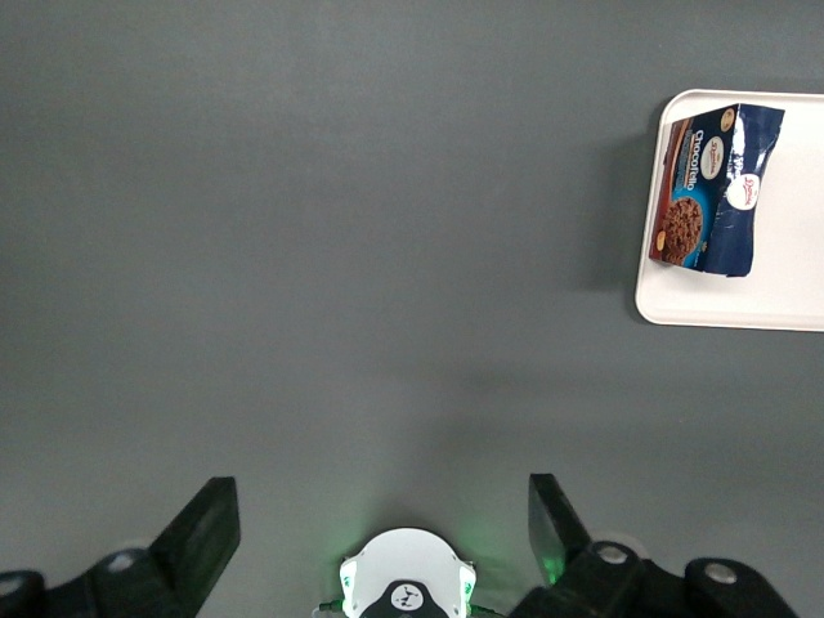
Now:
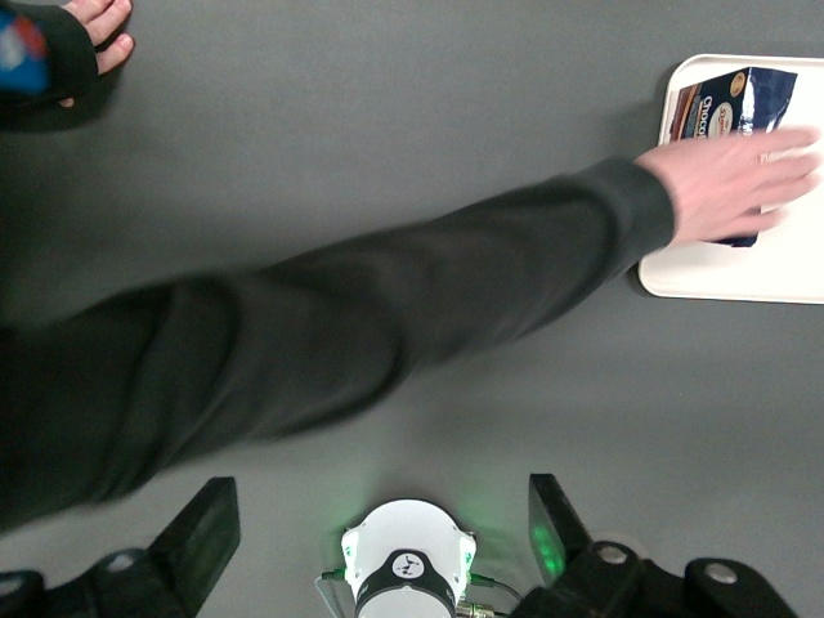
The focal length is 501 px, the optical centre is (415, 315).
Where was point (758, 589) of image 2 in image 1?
on the gripper
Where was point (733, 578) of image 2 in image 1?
on the gripper
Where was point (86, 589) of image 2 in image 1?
on the gripper
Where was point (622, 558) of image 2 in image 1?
on the gripper
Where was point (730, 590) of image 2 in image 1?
on the gripper
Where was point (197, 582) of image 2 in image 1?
on the gripper
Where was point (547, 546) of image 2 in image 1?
on the gripper
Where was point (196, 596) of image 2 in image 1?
on the gripper
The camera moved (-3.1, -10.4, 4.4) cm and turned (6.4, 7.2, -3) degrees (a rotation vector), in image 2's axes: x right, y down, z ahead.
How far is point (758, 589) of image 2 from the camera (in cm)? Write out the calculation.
In image 1: it moves with the camera, so can't triangulate
Depth ≈ 9.0 cm
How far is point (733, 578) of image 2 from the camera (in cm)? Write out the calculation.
In image 1: it moves with the camera, so can't triangulate
Depth ≈ 9.1 cm
